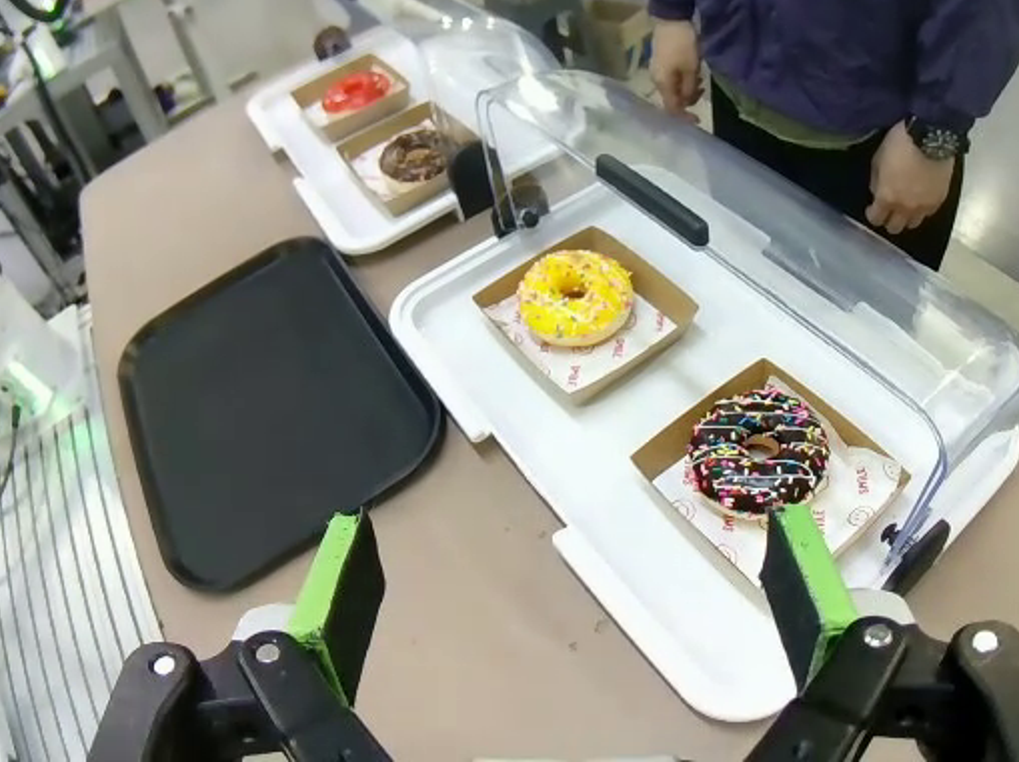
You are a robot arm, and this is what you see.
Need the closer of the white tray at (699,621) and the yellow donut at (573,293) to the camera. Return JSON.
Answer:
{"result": "white tray"}
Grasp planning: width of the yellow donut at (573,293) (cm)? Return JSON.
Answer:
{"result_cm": 9.1}
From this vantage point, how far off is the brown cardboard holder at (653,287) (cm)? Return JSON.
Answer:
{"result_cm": 59.3}
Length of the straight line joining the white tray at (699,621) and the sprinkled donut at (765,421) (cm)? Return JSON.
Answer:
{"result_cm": 13.8}
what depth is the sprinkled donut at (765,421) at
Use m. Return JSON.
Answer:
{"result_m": 0.469}
